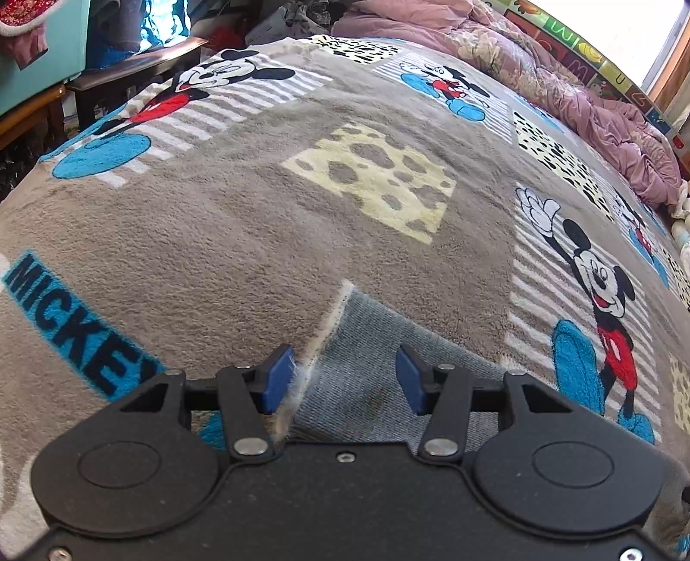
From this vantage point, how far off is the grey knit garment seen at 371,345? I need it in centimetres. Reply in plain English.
About 17.1 cm.

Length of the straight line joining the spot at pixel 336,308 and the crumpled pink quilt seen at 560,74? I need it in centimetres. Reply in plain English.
About 154.4 cm apart.

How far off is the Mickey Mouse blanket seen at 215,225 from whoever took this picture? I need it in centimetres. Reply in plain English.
It's about 19.9 cm away.

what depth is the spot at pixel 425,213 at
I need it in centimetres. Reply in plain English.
Its depth is about 27.5 cm.

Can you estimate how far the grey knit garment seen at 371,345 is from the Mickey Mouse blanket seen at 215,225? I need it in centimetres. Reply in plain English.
12.6 cm

